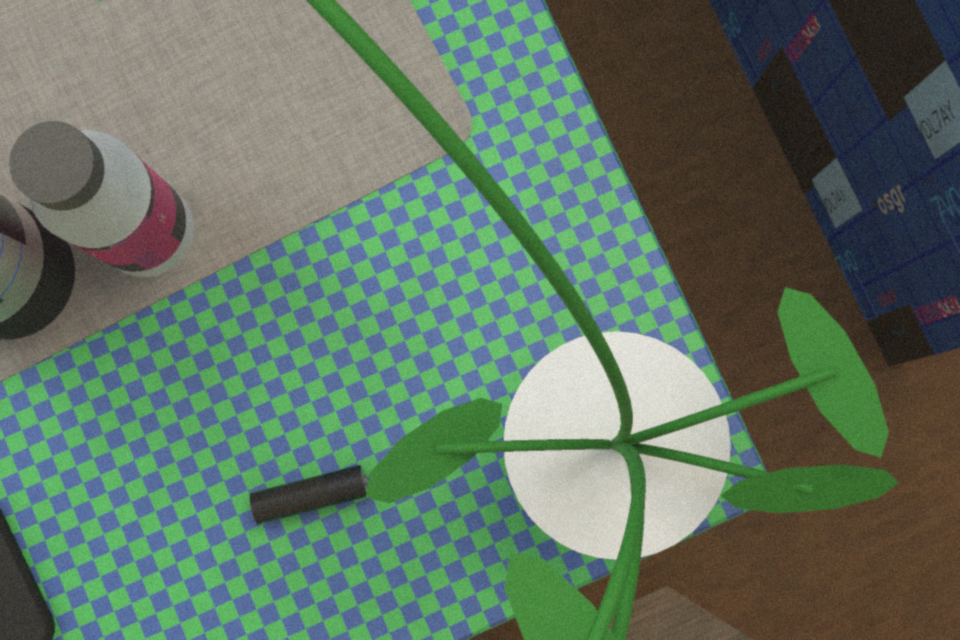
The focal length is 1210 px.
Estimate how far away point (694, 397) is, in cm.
46.4
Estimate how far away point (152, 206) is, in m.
0.483
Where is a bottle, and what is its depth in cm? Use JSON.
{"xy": [101, 198], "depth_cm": 44.9}
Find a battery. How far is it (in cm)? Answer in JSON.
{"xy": [308, 494], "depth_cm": 52.3}
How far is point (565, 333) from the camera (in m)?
0.546
